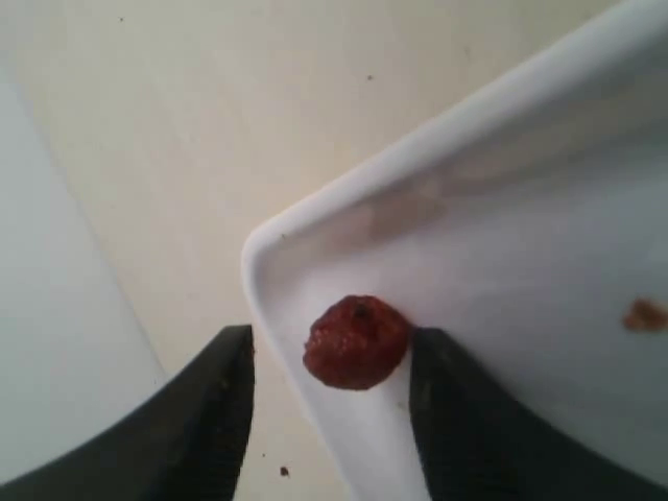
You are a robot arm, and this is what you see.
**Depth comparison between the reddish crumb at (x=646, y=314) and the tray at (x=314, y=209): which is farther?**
The tray.

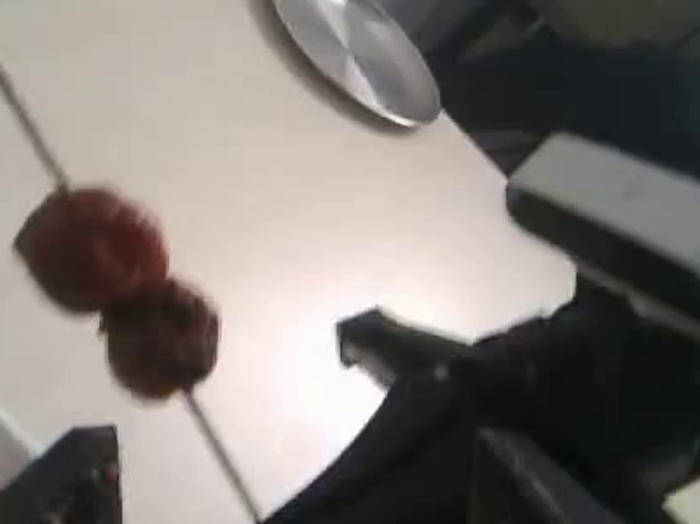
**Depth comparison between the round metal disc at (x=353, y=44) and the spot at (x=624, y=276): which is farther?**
The round metal disc at (x=353, y=44).

